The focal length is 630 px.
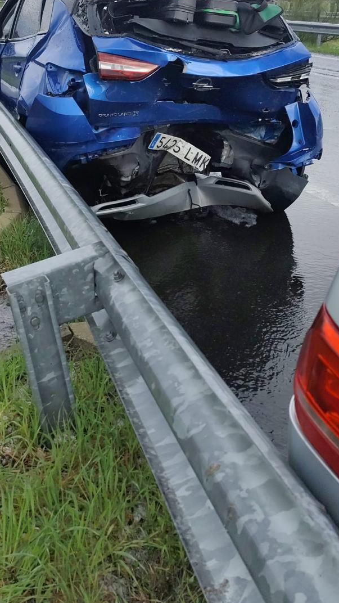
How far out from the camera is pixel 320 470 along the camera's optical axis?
4.93ft

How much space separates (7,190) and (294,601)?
4.16 m

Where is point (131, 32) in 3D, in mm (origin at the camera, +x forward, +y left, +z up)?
(3530, 218, 1555)

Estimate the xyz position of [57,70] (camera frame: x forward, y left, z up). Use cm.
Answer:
(363, 67, 137)

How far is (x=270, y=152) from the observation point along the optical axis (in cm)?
439

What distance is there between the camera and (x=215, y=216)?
4988mm

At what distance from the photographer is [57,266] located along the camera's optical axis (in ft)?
6.14

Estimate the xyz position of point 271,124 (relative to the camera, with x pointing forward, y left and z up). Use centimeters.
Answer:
(430, -71, 122)

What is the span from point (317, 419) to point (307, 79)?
3225 mm

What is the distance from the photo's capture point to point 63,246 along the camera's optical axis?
2.37 meters

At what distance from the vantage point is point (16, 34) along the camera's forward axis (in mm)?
5218

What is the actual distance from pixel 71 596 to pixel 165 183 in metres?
3.13

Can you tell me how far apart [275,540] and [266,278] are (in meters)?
3.01

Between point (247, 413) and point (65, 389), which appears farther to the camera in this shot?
point (65, 389)

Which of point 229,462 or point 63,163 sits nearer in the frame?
point 229,462

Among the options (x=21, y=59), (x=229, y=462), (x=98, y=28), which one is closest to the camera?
(x=229, y=462)

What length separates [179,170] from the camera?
4296mm

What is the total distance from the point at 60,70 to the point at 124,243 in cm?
128

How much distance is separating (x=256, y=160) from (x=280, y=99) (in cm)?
51

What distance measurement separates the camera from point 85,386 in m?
2.52

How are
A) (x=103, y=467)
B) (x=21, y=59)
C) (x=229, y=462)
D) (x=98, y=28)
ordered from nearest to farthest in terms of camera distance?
(x=229, y=462) < (x=103, y=467) < (x=98, y=28) < (x=21, y=59)

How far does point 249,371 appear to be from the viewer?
3119 mm

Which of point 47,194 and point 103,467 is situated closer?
point 103,467
